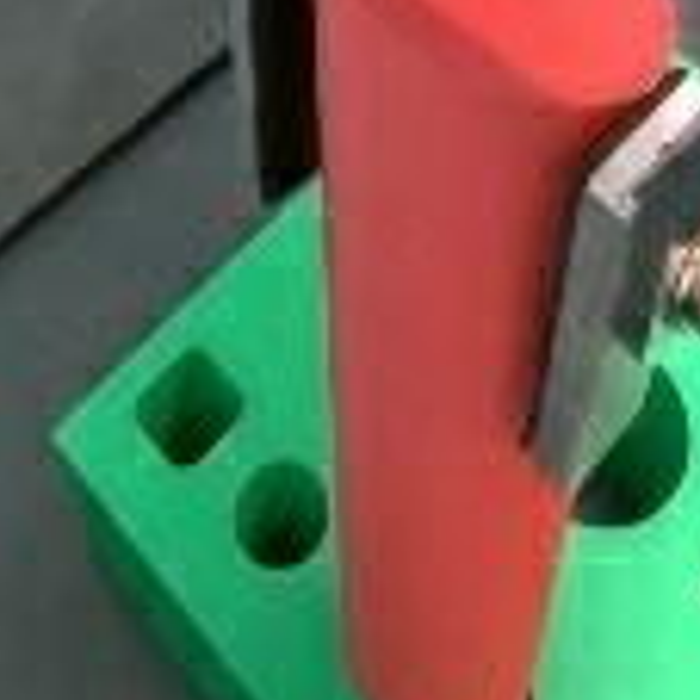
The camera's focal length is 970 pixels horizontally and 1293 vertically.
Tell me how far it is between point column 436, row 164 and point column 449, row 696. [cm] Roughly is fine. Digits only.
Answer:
11
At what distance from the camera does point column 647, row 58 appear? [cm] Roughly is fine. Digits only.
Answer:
12
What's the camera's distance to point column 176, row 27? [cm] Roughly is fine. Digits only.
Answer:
42
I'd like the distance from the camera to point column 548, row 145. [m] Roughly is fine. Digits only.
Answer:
0.12
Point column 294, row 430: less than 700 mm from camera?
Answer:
Yep
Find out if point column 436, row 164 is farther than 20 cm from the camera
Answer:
Nope
